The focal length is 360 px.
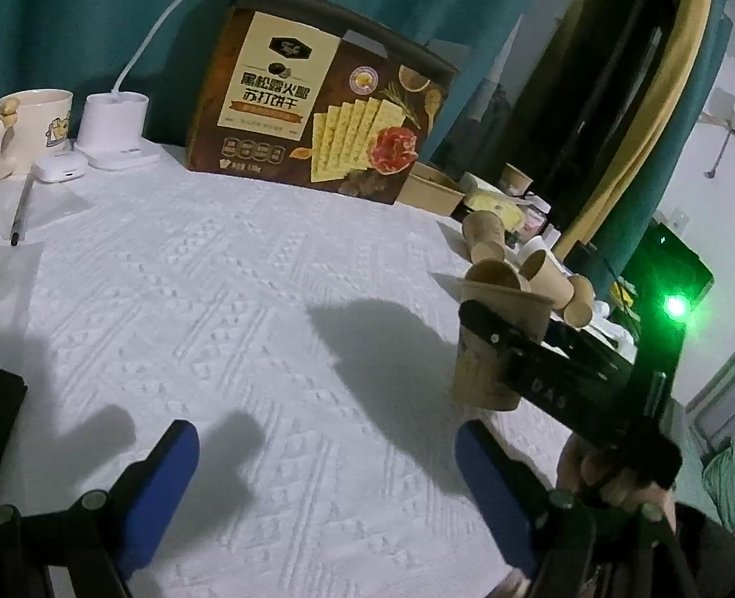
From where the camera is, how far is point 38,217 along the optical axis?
0.676ft

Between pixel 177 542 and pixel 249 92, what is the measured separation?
43.0 centimetres

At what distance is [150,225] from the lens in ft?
0.885

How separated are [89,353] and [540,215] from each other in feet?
2.787

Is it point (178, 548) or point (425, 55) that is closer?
point (178, 548)

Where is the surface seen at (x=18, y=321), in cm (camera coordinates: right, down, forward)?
(-20.9, 0.9, 14.0)

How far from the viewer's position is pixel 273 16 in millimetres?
302

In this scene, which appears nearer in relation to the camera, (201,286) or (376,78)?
(201,286)

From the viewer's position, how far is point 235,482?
0.151 m

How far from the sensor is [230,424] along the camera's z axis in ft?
0.573

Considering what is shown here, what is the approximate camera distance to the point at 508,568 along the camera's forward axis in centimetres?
17.3

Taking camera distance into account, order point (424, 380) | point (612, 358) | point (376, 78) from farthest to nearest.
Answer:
point (376, 78)
point (424, 380)
point (612, 358)

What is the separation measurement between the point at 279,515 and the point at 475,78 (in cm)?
69.3

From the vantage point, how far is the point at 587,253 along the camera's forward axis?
27.74 inches

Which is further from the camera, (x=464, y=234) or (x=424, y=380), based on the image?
(x=464, y=234)

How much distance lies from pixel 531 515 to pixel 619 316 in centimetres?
156.7

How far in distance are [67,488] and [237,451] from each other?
92 millimetres

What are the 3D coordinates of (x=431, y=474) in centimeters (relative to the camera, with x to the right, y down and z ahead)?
(4.4, 11.1, 21.0)

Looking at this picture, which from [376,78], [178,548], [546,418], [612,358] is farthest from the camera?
[376,78]

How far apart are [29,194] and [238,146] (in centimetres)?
25.4

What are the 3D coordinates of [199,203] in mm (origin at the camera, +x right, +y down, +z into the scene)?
(-170, -102, 334)

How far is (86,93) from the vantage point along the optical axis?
0.309 m

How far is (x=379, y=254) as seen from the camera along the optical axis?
415 mm
